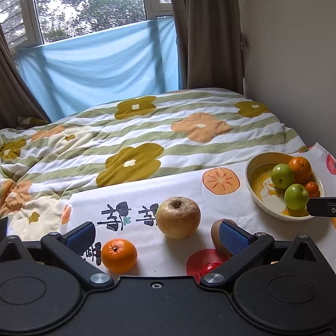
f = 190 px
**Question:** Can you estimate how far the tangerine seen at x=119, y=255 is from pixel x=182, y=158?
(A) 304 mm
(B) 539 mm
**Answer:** B

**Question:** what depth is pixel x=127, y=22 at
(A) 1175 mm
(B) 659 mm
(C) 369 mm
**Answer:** A

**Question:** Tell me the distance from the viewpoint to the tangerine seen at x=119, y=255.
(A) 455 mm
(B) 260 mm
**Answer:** B

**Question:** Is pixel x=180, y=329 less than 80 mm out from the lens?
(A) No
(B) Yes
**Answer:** B

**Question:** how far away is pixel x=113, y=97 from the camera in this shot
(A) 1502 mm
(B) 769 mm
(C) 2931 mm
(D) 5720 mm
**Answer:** A

